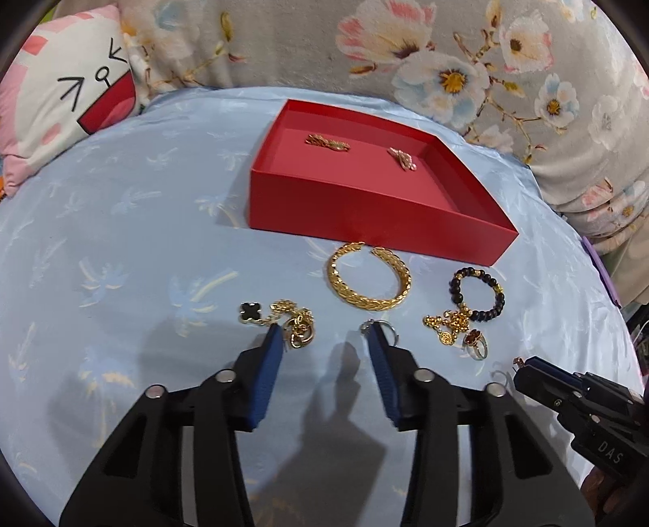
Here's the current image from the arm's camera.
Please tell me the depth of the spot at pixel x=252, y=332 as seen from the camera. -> That's 0.127 m.
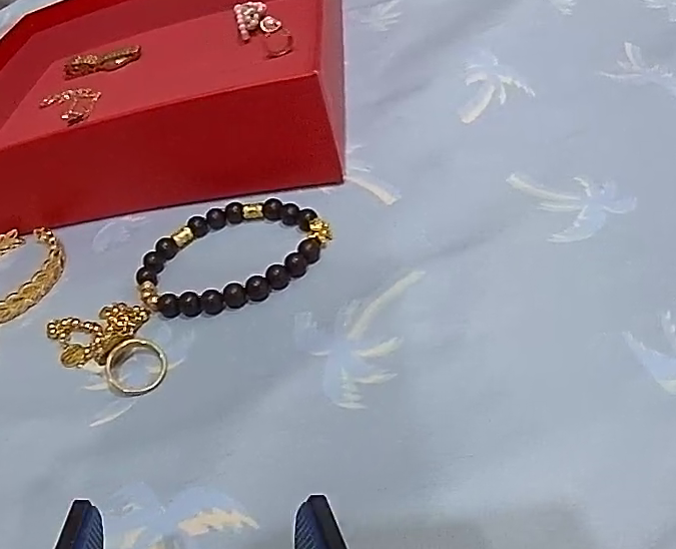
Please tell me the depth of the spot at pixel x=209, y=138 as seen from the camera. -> That's 0.234 m.
